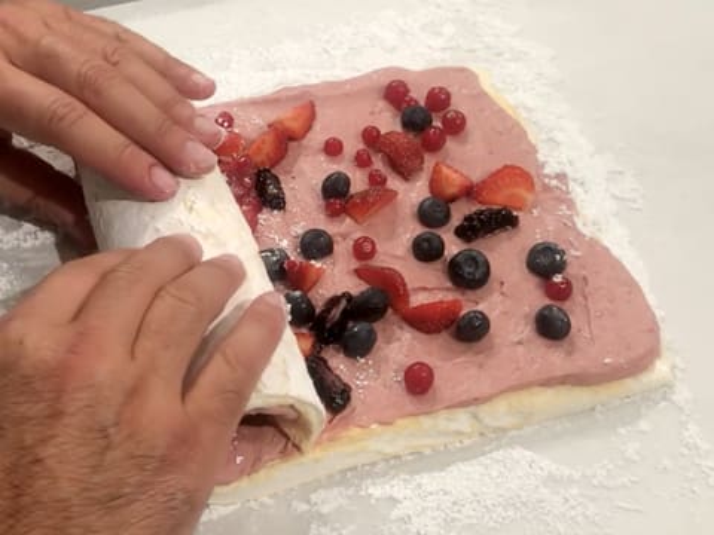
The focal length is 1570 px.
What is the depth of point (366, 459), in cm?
58.5
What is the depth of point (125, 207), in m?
0.562
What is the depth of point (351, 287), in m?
0.603
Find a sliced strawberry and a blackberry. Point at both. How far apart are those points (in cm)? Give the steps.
Sliced strawberry: pixel (506, 187), depth ~ 63.3 cm
Blackberry: pixel (485, 223), depth ~ 61.8 cm
Difference across the image ~ 1.8 cm
Depth difference = 63.3 - 61.8 = 1.5 cm
Distance = sqrt(difference across the image**2 + depth difference**2) = sqrt(1.8**2 + 1.5**2) = 2.3 cm
